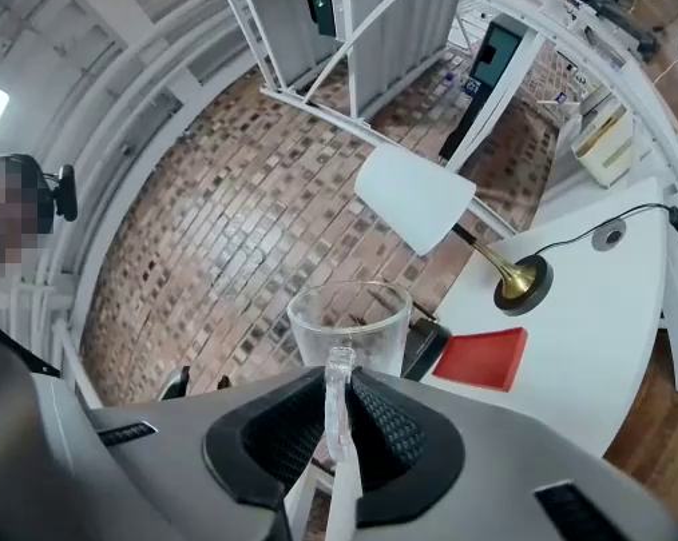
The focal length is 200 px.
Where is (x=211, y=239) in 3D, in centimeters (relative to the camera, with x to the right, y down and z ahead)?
(-58.3, -13.8, 83.7)

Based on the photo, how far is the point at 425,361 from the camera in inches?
18.69

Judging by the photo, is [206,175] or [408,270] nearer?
[408,270]

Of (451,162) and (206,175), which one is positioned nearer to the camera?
(451,162)

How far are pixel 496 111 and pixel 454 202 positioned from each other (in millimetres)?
323

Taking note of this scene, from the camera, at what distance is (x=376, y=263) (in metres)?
0.746

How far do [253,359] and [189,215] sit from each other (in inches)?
30.14

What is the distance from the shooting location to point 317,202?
0.796 m

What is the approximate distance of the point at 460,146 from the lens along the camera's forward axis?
0.532 m

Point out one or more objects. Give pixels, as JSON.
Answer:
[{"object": "mug", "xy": [349, 321]}]

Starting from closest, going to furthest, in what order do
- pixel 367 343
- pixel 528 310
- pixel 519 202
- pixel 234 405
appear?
pixel 234 405 → pixel 367 343 → pixel 528 310 → pixel 519 202

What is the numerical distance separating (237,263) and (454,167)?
92.1 cm

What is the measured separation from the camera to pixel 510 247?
1.534 feet

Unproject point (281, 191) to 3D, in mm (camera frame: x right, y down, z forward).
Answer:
(-249, -339, 820)

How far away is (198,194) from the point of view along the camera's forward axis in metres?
0.874

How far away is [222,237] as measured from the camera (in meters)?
0.831

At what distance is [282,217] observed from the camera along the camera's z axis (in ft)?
2.647

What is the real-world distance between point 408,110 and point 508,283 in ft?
3.097
